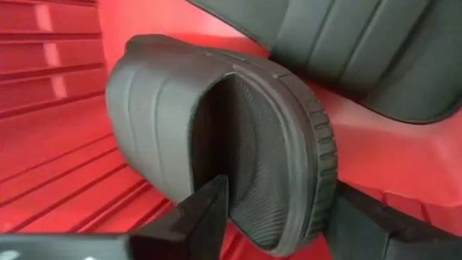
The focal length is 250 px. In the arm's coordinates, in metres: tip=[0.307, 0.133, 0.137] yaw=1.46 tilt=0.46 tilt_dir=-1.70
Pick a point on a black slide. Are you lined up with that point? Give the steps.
Black slide: pixel (232, 147)
Going straight down, the gripper lands at: (272, 185)
Gap right in the image ≈ -0.026 m
Gap up in the image ≈ 0.010 m
Image right, in the arm's axes = (cos(yaw), sin(yaw)) = (cos(1.46), sin(1.46)) = (0.111, 0.994)
Image up, in the arm's axes = (-sin(yaw), cos(yaw)) = (-0.994, 0.111)
Move = gap right * image right + gap up * image up = -0.026 * (0.111, 0.994) + 0.010 * (-0.994, 0.111) = (-0.013, -0.025) m
Goal = tip + move = (0.307, 0.133) + (-0.013, -0.025) = (0.294, 0.108) m
Length of the move = sqrt((-0.013)^2 + (-0.025)^2) = 0.028 m
Lined up (within 0.02 m)? 0.028 >= 0.02, so no
